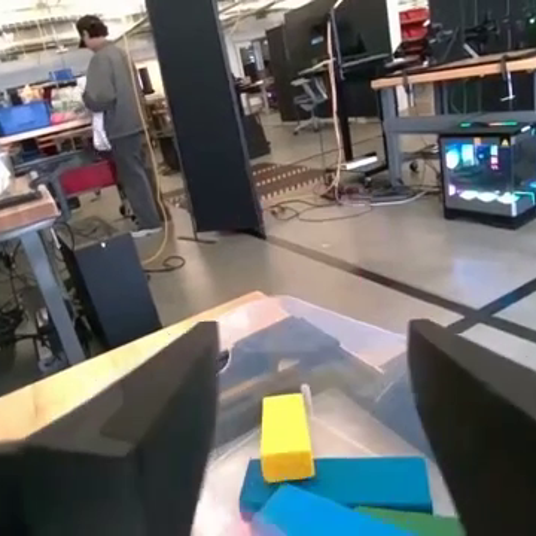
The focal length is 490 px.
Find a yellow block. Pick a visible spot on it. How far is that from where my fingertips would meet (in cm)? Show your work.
Where the fingertips would meet: pixel (308, 350), depth ≈ 10.9 cm
Yellow block: pixel (285, 429), depth ≈ 25.9 cm
Forward = object depth − fingertip depth = 25.9 − 10.9 = 15.0 cm
Right of the fingertips ≈ 0.2 cm
Down from the fingertips ≈ 6.8 cm
Straight-line distance = √(forward² + right² + down²) = √(15.0² + 0.2² + 6.8²) = 16.5 cm
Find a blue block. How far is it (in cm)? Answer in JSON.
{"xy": [380, 483], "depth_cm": 22.3}
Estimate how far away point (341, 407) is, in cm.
29.6
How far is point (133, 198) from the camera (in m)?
3.593
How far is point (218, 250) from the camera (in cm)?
313.9
